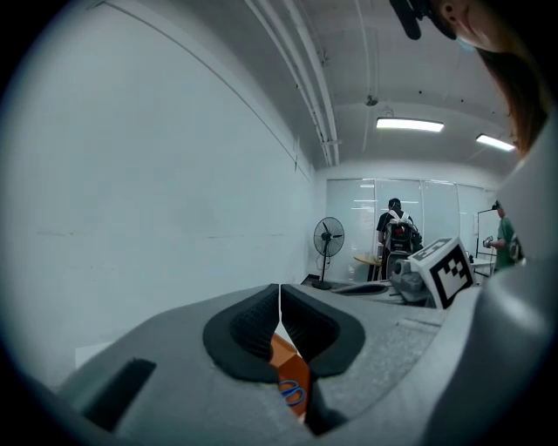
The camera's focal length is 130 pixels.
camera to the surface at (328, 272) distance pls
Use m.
2.82 m
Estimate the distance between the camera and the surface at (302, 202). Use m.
2.26 m
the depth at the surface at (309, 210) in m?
2.64 m
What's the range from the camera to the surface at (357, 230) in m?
2.65 m
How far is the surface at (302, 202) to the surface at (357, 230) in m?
1.48 m
